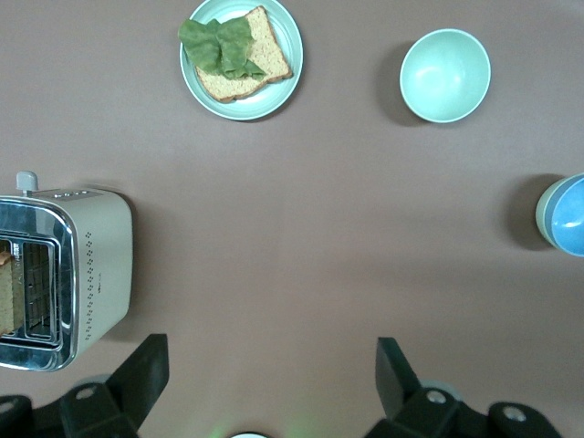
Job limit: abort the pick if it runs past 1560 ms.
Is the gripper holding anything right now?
No, nothing visible between the fingers.
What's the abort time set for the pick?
The pick aborts if it runs past 1560 ms.
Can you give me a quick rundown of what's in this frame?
A toaster with bread in a slot sits at the left, and a plate at the top holds a slice of bread with a green leaf on it. There's a mint-green bowl at the upper right and a blue bowl nested in another at the right edge. Two black gripper fingers come in from the bottom.
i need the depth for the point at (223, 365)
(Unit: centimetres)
That's 68.5 centimeters.
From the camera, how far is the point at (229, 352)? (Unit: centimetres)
It's 67.9 centimeters away.
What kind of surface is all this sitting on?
A plain grey-beige tabletop.
